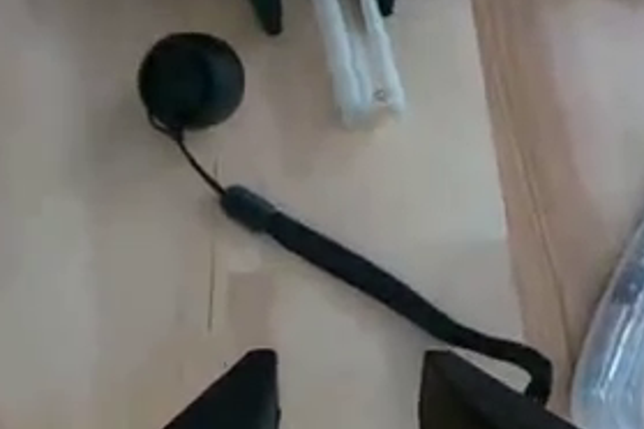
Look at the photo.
- What's the camera depth reading for the black cap @ x=190, y=77? Measure in inches. Number only.
= 8.2
- What's the camera depth reading for the lanyard @ x=358, y=280? Measure in inches. Number only.
= 9.0
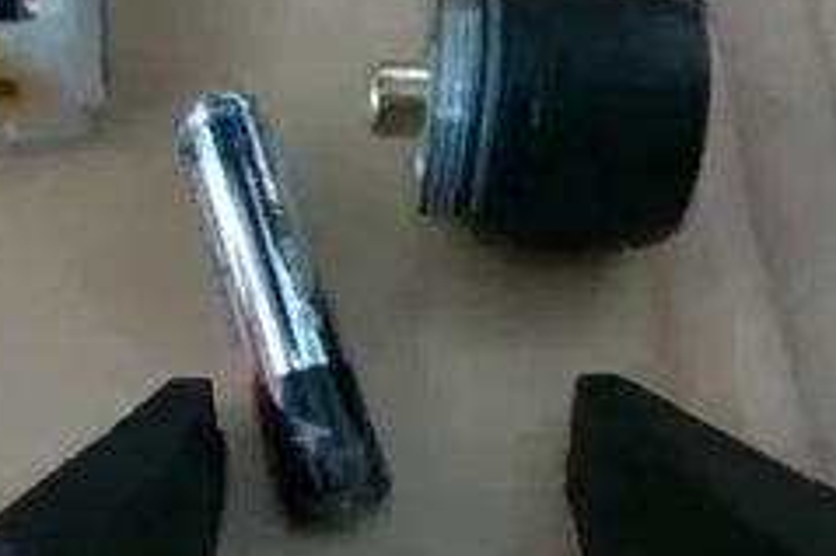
- What's the camera depth reading for the black cap @ x=568, y=106? Measure in inches. Number only.
= 3.8
- What's the camera depth reading for the loose AAA battery @ x=281, y=302? Measure in inches. Number only.
= 4.1
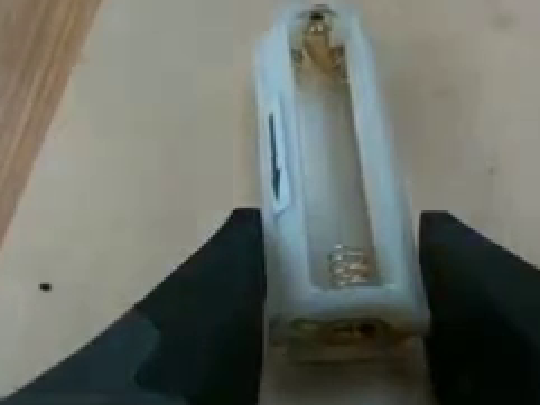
- What's the camera depth reading for the white battery holder @ x=326, y=182? Measure in inches. Number only.
= 4.1
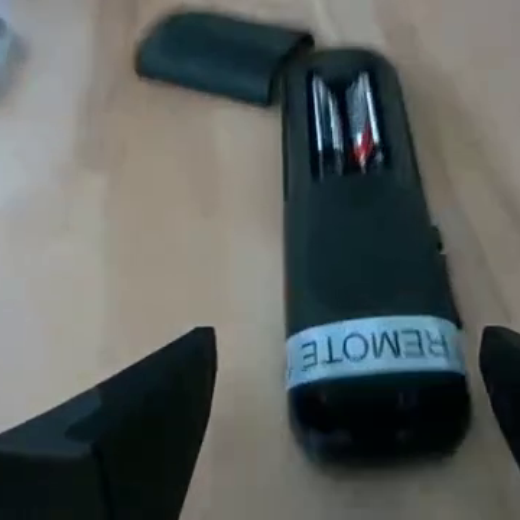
- What's the camera depth reading for the black plastic remote control @ x=371, y=275? Measure in inches. Number only.
= 4.3
